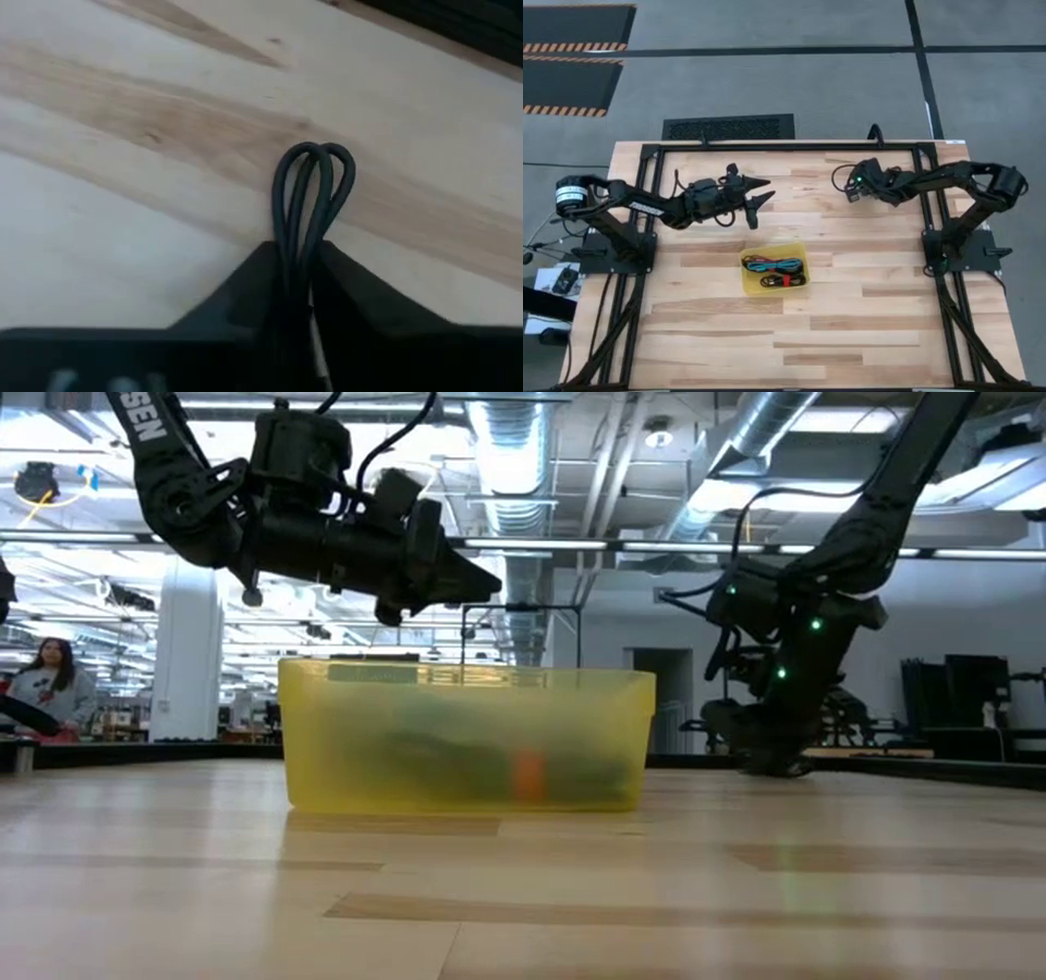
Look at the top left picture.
Now find how far the surface at (407, 270) is from the surface at (447, 64). Spell it out.
Answer:
Seven centimetres.
I'd like the distance from the camera to the surface at (264, 25). Spell it out.
Answer:
Twelve centimetres.
How far is the surface at (264, 25) from the surface at (500, 276)? Spell it out.
Answer:
Eleven centimetres.
If you measured straight from the surface at (463, 219) to the surface at (63, 318) with a ruler, what would you get? Spell it out.
Answer:
Twelve centimetres.
Determine whether the surface at (63, 318) is positioned farther from the camera than the surface at (500, 276). Write 1 for yes and 0 for no.
Answer:
0
